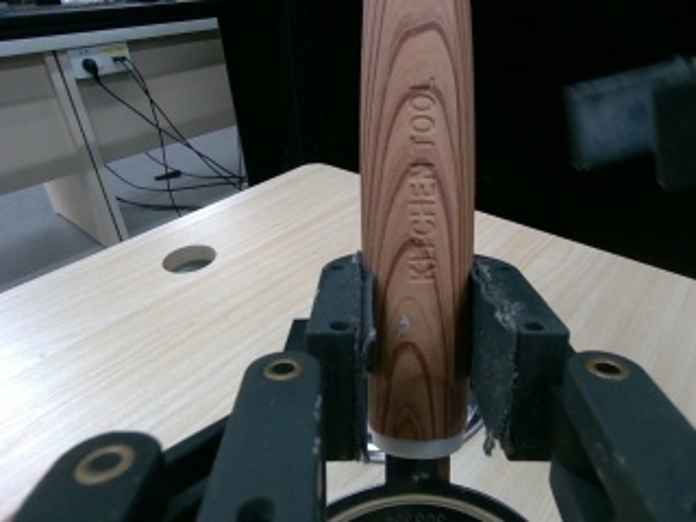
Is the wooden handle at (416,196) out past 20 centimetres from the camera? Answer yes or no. No
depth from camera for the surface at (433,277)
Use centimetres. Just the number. 8
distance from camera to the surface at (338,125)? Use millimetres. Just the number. 1295
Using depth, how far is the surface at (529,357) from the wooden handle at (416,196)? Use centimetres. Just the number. 3
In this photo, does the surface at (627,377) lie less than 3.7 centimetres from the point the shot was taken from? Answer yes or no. No
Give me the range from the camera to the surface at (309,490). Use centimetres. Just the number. 5
